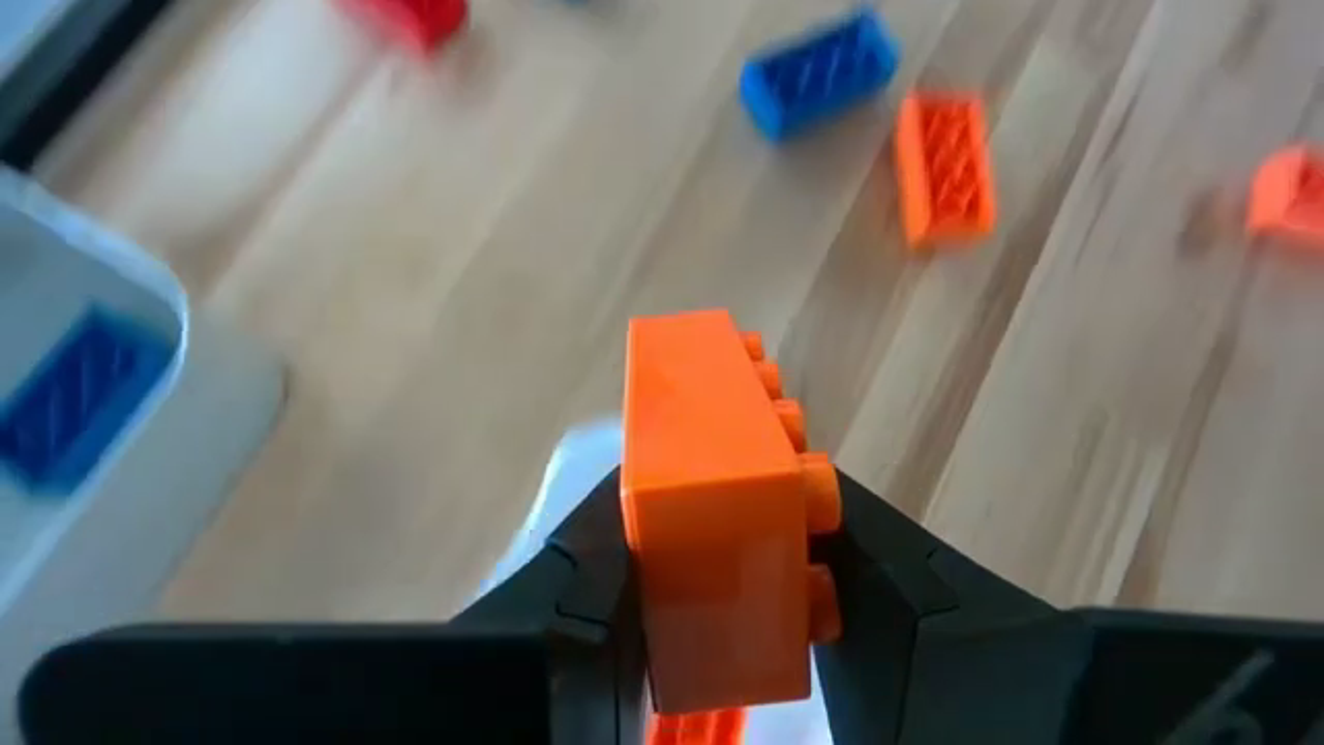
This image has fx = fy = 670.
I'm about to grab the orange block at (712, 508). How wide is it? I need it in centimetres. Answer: around 2.5 cm
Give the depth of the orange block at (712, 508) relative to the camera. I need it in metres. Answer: around 0.074 m
